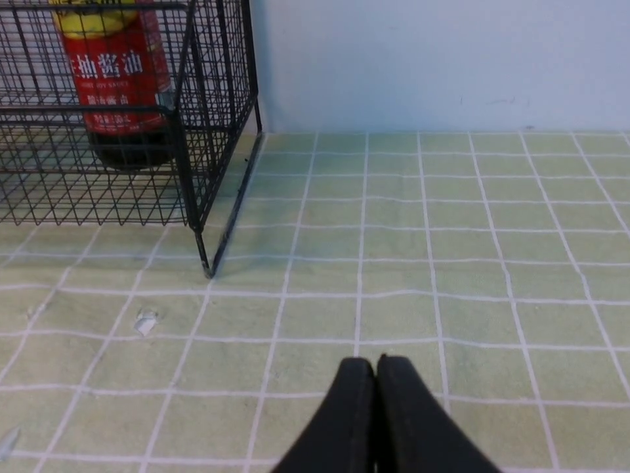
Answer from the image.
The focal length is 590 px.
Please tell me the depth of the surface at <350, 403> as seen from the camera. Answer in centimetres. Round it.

9 centimetres

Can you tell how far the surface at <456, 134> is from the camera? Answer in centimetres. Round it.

56 centimetres

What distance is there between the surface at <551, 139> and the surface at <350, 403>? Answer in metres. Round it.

0.51 metres

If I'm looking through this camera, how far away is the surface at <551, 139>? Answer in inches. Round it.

21 inches

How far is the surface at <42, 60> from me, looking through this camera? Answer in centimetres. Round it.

57 centimetres

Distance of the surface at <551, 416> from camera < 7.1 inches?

no

